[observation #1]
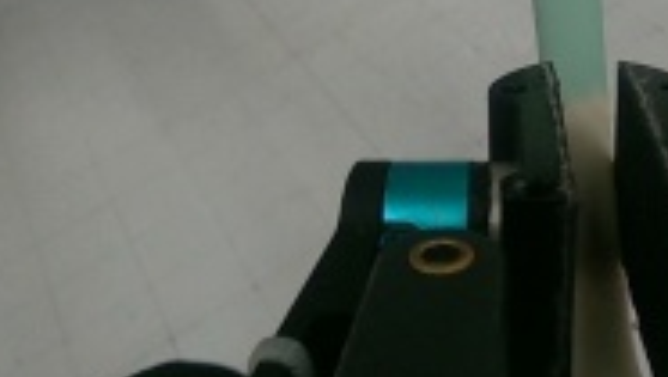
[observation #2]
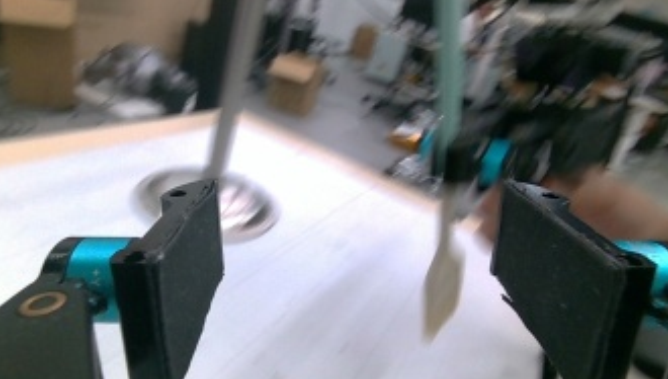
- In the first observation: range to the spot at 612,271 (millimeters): 96
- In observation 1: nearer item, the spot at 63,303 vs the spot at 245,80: spot at 63,303
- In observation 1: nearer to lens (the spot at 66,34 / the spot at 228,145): spot at 228,145
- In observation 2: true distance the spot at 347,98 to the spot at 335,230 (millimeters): 3502
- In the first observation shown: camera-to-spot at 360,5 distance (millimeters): 284
